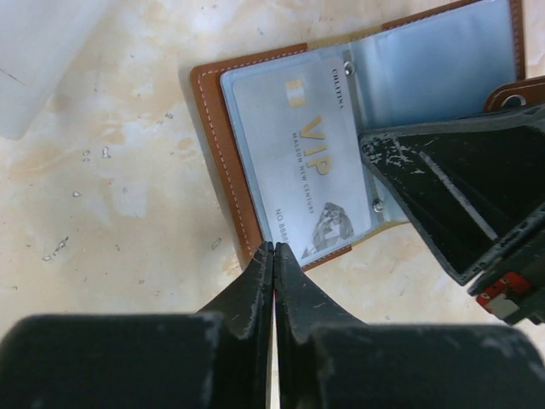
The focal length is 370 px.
> The brown wallet closer than 300 millimetres to the fingertips?
Yes.
> Is the fingertip distance to the card holder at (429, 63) shorter than 49 millimetres?
No.
